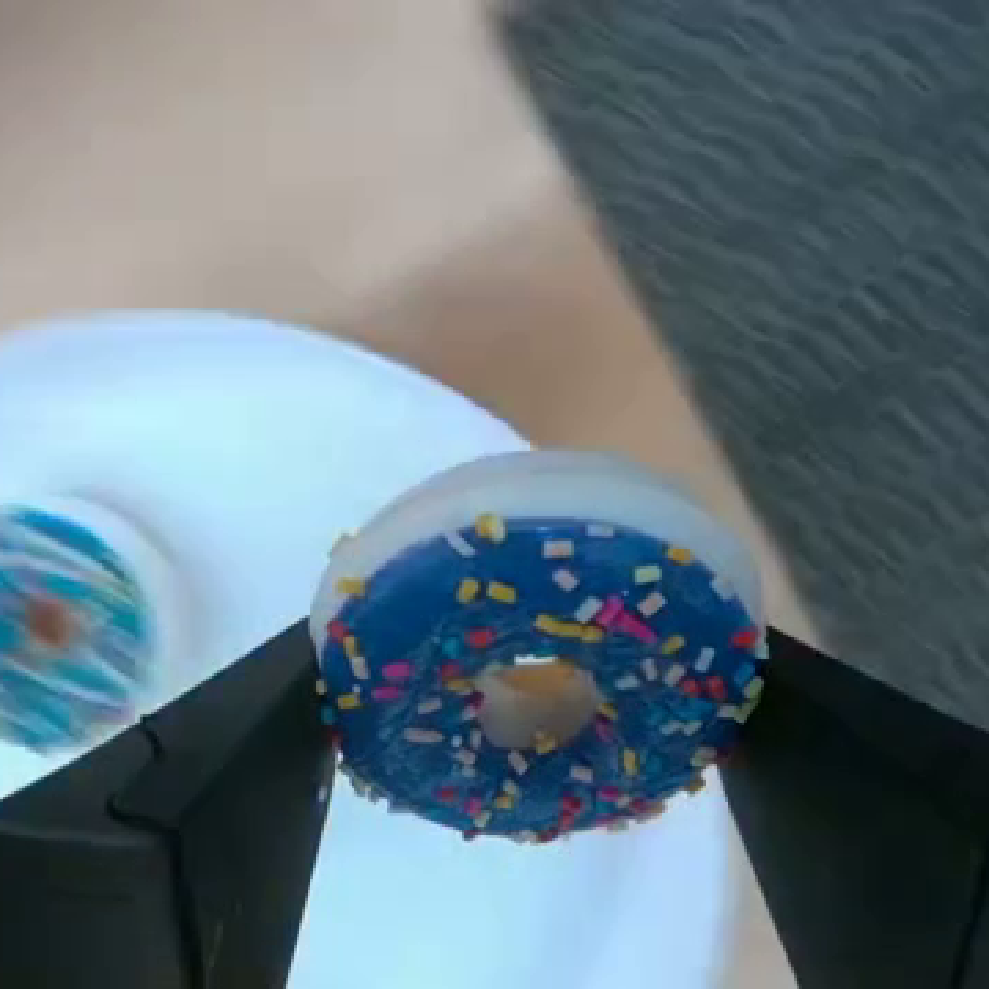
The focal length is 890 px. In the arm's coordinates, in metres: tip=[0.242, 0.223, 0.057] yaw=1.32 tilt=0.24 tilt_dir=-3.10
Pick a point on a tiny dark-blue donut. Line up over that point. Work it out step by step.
Tiny dark-blue donut: pixel (542, 682)
Going straight down, the gripper lands at: (531, 658)
Gap right in the image ≈ 0.000 m
Gap up in the image ≈ 0.003 m
Image right, in the arm's axes = (cos(yaw), sin(yaw)) = (cos(1.32), sin(1.32)) = (0.248, 0.969)
Image up, in the arm's axes = (-sin(yaw), cos(yaw)) = (-0.969, 0.248)
Move = gap right · image right + gap up · image up = 0.000 · (0.248, 0.969) + 0.003 · (-0.969, 0.248) = (-0.003, 0.001) m
Target = tip + move = (0.242, 0.223) + (-0.003, 0.001) = (0.239, 0.224) m
Length of the move = √((-0.003)² + 0.001²) = 0.003 m
Lined up before moving (within 0.02 m)? 0.003 < 0.02, so yes
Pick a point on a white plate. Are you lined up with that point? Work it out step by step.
White plate: pixel (223, 438)
Going straight down, the gripper lands at: (531, 658)
Gap right in the image ≈ -0.051 m
Gap up in the image ≈ 0.025 m
Image right, in the arm's axes = (cos(yaw), sin(yaw)) = (cos(1.32), sin(1.32)) = (0.248, 0.969)
Image up, in the arm's axes = (-sin(yaw), cos(yaw)) = (-0.969, 0.248)
Move = gap right · image right + gap up · image up = -0.051 · (0.248, 0.969) + 0.025 · (-0.969, 0.248) = (-0.037, -0.043) m
Target = tip + move = (0.242, 0.223) + (-0.037, -0.043) = (0.205, 0.180) m
Length of the move = √((-0.037)² + (-0.043)²) = 0.057 m
Lined up (within 0.02 m)? 0.057 ≥ 0.02, so no
